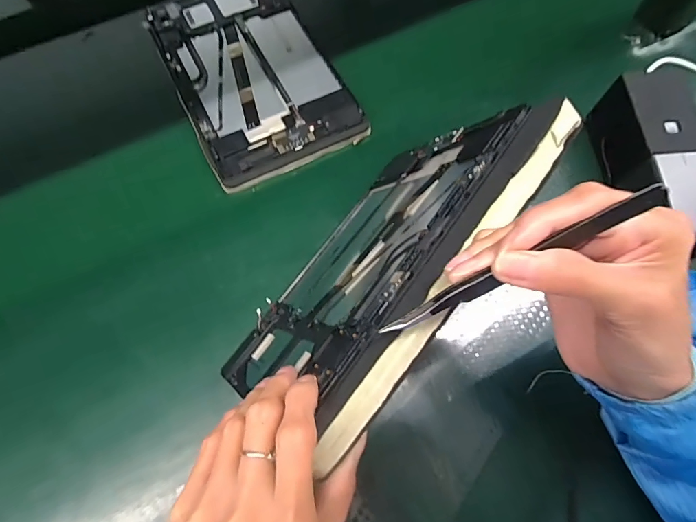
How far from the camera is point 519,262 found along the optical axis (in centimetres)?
15.3

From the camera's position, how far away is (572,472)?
0.298m

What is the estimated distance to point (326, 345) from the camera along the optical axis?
21.6 centimetres

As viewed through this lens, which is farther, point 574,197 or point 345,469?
point 345,469

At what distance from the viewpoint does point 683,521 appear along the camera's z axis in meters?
0.250

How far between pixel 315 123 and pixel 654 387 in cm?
33.5

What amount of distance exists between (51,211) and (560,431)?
21.69 inches

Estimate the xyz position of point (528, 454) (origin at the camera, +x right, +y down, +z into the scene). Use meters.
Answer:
(0.132, 0.142, 0.298)

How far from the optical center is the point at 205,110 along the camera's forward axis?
404 millimetres

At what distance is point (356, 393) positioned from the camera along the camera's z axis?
18.3 cm

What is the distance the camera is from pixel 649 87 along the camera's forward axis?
35.1 centimetres

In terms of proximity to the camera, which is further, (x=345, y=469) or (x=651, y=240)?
(x=345, y=469)

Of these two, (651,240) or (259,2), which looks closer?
(651,240)

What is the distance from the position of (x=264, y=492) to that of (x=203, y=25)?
46.4 cm

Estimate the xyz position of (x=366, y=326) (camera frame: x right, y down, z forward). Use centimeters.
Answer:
(0.9, 3.2, 20.0)

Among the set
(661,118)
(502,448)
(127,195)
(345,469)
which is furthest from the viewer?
(127,195)

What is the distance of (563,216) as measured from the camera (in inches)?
5.99

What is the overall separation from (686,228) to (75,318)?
1.798 ft

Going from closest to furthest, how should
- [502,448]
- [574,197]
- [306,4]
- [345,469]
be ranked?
[574,197] → [345,469] → [502,448] → [306,4]

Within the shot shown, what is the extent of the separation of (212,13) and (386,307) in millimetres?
420

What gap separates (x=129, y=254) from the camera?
512 mm

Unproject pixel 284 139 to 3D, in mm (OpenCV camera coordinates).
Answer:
(-60, -115, 388)

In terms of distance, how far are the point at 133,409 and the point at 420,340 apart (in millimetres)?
243
